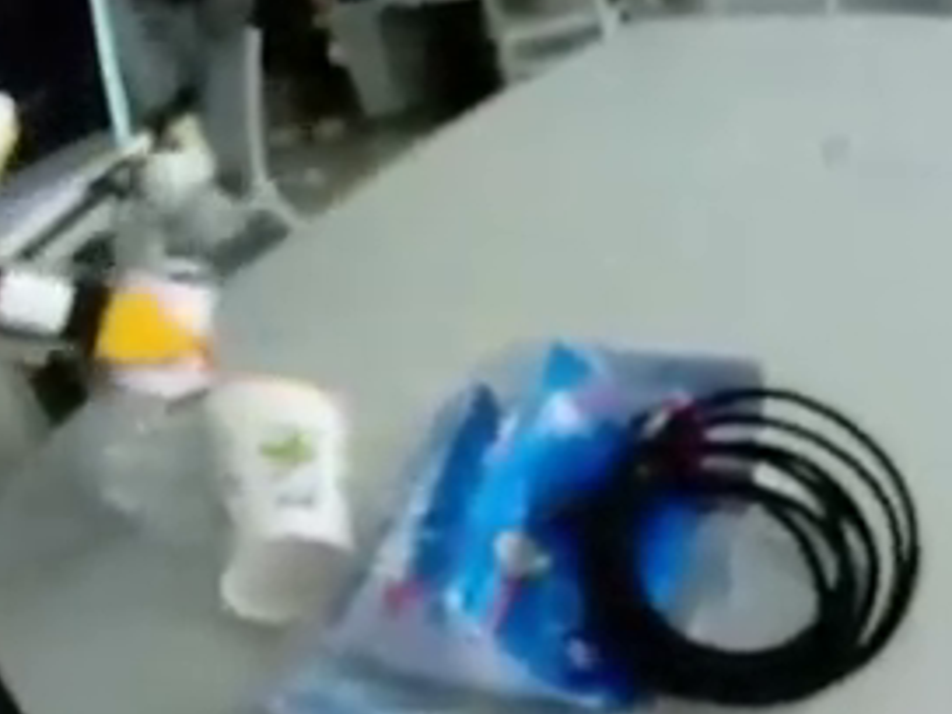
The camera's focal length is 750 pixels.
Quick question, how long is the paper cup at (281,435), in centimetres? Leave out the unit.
9.8

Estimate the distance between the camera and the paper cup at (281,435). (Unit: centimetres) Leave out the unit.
27.8

